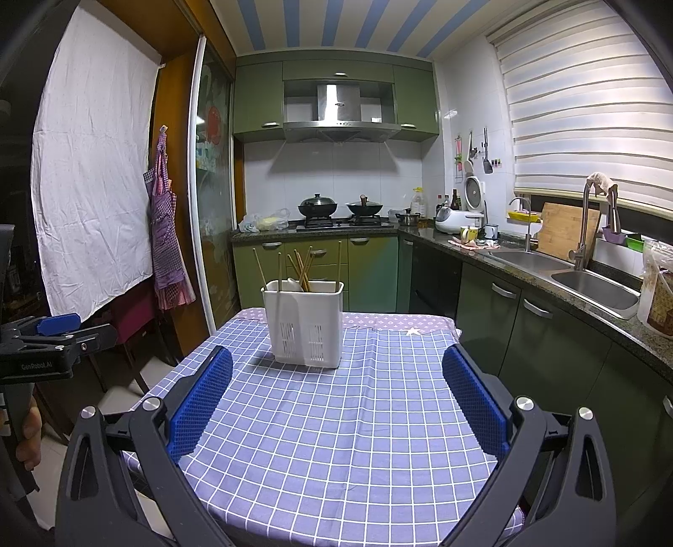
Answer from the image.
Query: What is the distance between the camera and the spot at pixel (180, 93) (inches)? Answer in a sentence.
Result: The camera is separated from the spot at pixel (180, 93) by 40.8 in.
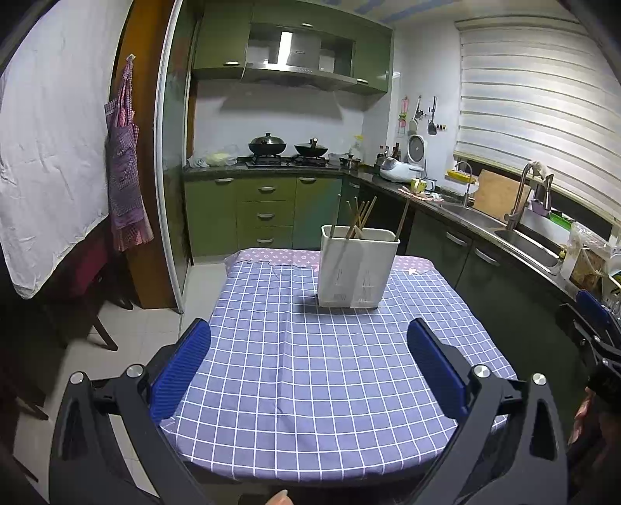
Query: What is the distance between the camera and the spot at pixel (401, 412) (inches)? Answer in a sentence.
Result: The camera is separated from the spot at pixel (401, 412) by 10.8 in.
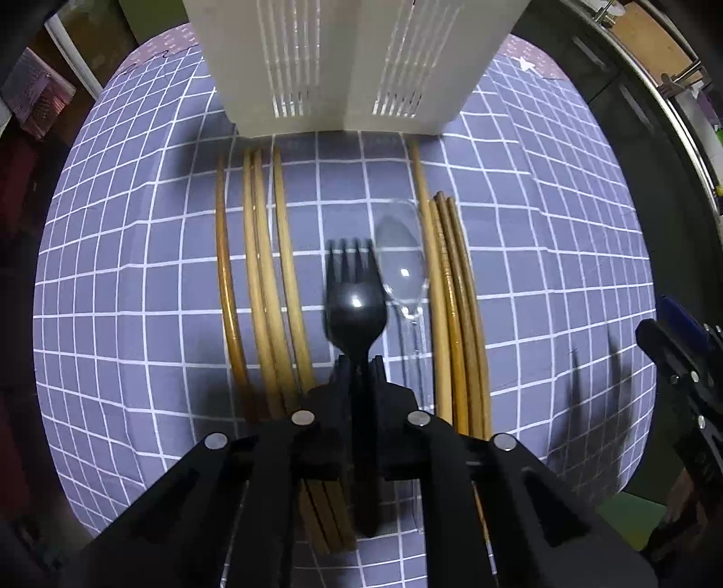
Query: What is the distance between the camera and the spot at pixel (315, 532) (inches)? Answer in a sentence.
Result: The camera is separated from the spot at pixel (315, 532) by 4.5 in.
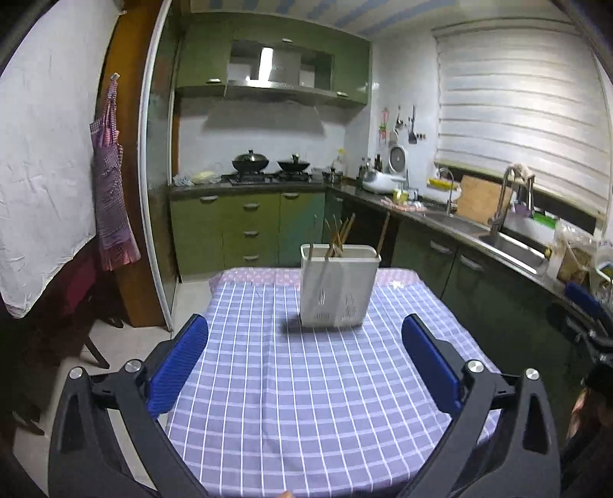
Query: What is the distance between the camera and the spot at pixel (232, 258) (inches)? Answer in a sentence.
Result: The camera is separated from the spot at pixel (232, 258) by 76.1 in.
